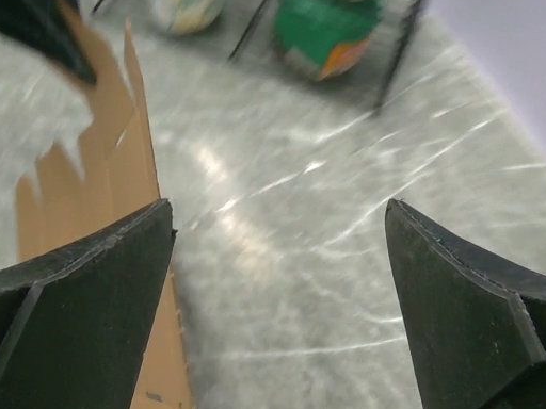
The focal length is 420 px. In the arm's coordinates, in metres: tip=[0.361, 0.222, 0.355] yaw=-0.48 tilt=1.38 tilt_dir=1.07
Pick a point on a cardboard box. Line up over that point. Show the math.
Cardboard box: at (73, 202)
Going straight down, the gripper lands at: (256, 327)
Gap right in the image ≈ -0.177 m
Gap up in the image ≈ 0.094 m
Image right, in the arm's axes = (cos(yaw), sin(yaw)) = (cos(-0.48), sin(-0.48)) = (0.887, -0.462)
Image up, in the arm's axes = (-sin(yaw), cos(yaw)) = (0.462, 0.887)
Move = gap right * image right + gap up * image up = -0.177 * (0.887, -0.462) + 0.094 * (0.462, 0.887) = (-0.114, 0.165) m
Goal = tip + move = (0.361, 0.222) + (-0.114, 0.165) = (0.247, 0.387) m
Distance to move = sqrt((-0.114)^2 + 0.165^2) = 0.201 m
Lined up before the move (within 0.02 m)? 0.201 >= 0.02, so no
